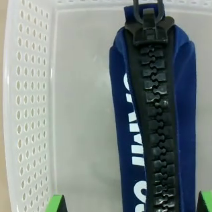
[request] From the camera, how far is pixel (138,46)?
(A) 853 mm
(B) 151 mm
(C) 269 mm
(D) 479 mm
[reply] (B)
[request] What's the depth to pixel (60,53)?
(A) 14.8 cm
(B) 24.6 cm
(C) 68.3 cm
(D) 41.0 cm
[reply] (B)
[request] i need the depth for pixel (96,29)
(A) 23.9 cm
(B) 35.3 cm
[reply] (A)
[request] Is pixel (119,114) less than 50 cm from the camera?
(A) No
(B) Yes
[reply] (B)
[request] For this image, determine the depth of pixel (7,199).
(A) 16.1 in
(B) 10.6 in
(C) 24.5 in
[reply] (B)
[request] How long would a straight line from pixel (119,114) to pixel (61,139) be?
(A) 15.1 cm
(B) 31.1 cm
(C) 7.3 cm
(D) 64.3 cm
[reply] (C)
